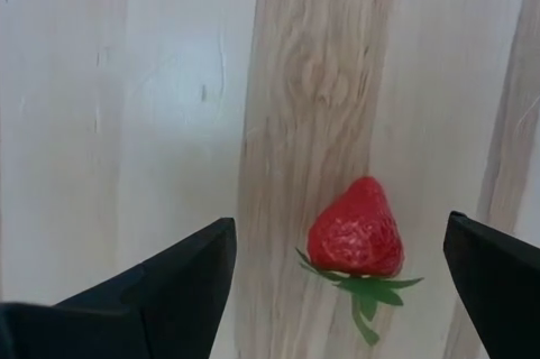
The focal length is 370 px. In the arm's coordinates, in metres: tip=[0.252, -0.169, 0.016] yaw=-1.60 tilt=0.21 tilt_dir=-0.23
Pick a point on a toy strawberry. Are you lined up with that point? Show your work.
Toy strawberry: pixel (354, 248)
Spot straight below the gripper: (337, 231)
Gap right in the picture ≈ 0.005 m
Gap up in the picture ≈ -0.005 m
Picture right, in the arm's axes = (cos(yaw), sin(yaw)) = (cos(-1.60), sin(-1.60)) = (-0.029, -1.000)
Picture up, in the arm's axes = (-sin(yaw), cos(yaw)) = (1.000, -0.029)
Move = gap right × picture right + gap up × picture up = 0.005 × (-0.029, -1.000) + (-0.005) × (1.000, -0.029) = (-0.005, -0.005) m
Goal = tip + move = (0.252, -0.169) + (-0.005, -0.005) = (0.247, -0.174) m
Distance to move = √((-0.005)² + (-0.005)²) = 0.007 m
Lined up (within 0.02 m)? 0.007 < 0.02, so yes
